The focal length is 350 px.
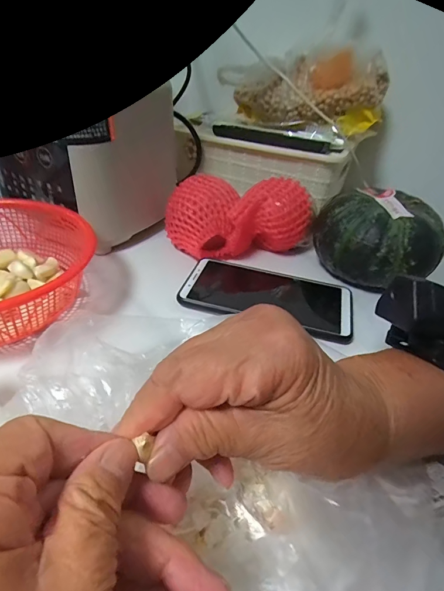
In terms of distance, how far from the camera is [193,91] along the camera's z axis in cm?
58.8

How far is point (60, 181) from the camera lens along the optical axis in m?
0.330

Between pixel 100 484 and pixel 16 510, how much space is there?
2.7cm

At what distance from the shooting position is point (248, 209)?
1.153ft

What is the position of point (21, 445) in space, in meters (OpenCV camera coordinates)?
(-0.060, 0.045, 0.105)

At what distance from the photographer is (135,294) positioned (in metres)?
0.333

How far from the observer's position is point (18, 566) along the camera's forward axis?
0.084 metres

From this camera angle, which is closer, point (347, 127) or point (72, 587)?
point (72, 587)

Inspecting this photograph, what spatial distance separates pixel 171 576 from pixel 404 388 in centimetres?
13.1

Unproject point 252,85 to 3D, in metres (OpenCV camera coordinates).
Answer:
(0.039, -0.274, 0.459)

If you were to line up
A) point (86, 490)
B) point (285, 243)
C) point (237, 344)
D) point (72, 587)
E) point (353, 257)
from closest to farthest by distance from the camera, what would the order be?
point (72, 587) → point (86, 490) → point (237, 344) → point (353, 257) → point (285, 243)

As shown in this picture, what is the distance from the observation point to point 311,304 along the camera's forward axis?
399 mm

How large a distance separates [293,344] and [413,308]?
0.338 ft

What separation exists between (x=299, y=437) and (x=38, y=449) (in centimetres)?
9.0

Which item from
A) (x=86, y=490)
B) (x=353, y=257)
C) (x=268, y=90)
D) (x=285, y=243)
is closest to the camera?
(x=86, y=490)

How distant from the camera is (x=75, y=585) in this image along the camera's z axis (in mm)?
86

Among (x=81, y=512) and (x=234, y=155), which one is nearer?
(x=81, y=512)

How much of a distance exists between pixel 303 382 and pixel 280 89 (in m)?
0.416

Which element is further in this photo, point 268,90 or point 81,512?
point 268,90

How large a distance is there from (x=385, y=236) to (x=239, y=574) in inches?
10.72

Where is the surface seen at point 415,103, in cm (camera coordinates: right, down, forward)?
(22.2, -22.1, 40.5)

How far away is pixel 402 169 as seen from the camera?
1.576 feet

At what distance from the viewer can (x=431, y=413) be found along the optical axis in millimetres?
174
